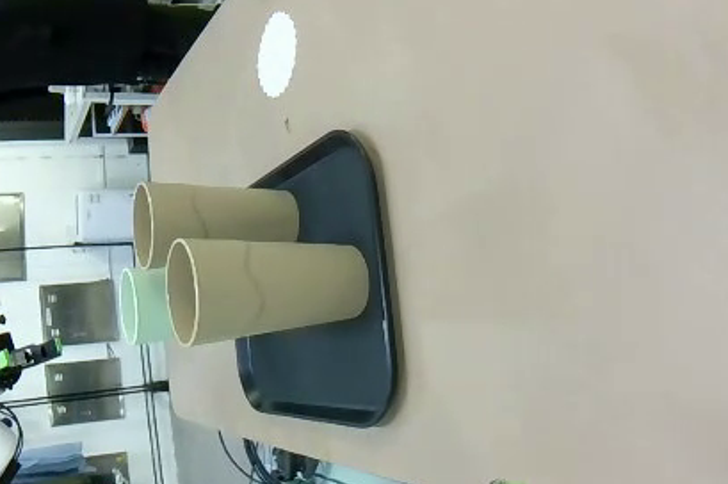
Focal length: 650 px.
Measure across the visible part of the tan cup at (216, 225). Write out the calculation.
Real size ≈ 16.8 cm
Edge pixels: (134, 225), (298, 225)
Size in the image = 298 − 134 = 164 px
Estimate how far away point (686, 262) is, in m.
0.284
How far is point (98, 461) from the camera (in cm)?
418.1
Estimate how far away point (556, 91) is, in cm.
34.7
